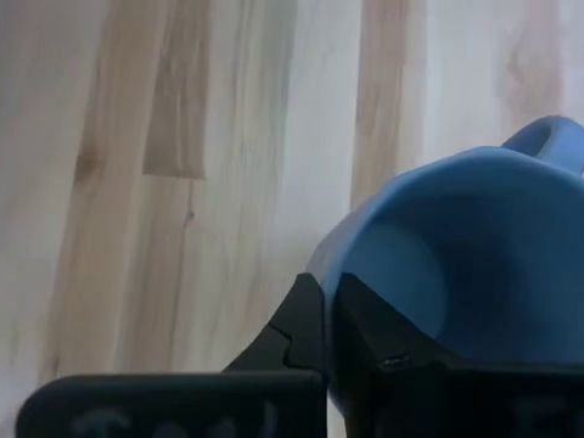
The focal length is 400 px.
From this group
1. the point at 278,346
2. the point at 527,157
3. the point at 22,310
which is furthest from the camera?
the point at 22,310

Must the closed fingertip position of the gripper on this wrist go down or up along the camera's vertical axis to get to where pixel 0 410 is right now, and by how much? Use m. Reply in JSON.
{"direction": "down", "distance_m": 0.093}

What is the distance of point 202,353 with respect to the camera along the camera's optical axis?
228 millimetres

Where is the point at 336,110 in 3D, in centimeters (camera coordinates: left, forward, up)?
(-2.8, 25.6, 7.0)

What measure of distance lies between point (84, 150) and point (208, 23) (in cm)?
11.9

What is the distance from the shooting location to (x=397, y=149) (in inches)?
9.90

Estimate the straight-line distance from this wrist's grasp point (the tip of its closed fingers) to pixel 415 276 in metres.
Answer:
0.053

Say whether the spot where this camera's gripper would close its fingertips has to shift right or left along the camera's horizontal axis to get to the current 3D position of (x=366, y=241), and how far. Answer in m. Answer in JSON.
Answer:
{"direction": "right", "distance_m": 0.020}

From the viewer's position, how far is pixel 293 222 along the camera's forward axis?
24.3cm

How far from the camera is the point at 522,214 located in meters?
0.118

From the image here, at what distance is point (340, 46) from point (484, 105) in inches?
3.99

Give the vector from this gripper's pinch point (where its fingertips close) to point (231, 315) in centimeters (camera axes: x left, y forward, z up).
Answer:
(4.3, 12.3, -3.8)

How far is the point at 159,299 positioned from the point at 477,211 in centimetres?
18.2

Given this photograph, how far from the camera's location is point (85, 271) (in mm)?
236

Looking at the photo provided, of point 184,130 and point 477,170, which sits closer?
point 477,170

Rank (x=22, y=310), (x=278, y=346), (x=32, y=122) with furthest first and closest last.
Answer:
(x=32, y=122), (x=22, y=310), (x=278, y=346)

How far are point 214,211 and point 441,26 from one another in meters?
0.195

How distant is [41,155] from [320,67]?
0.625ft

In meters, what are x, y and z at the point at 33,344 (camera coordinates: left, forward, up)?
(0.154, 0.228, -0.075)

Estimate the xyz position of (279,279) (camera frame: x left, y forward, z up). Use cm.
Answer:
(0.8, 23.6, -3.6)

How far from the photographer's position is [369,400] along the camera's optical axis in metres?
0.065

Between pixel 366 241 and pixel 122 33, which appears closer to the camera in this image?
pixel 366 241

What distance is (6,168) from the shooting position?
24.6cm

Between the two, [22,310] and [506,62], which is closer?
[22,310]

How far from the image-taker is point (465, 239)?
136 millimetres

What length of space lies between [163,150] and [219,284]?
93mm

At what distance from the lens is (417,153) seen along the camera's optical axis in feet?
0.823
